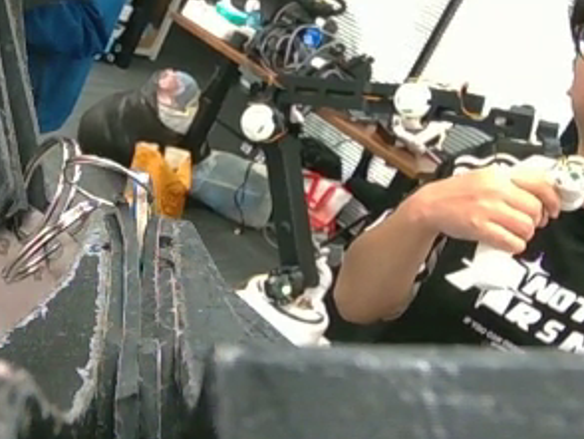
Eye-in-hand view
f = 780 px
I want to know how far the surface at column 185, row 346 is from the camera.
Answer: Approximately 0.08 m
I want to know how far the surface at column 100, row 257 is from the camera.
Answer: Approximately 0.11 m
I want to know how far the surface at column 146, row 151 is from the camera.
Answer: Approximately 3.19 m
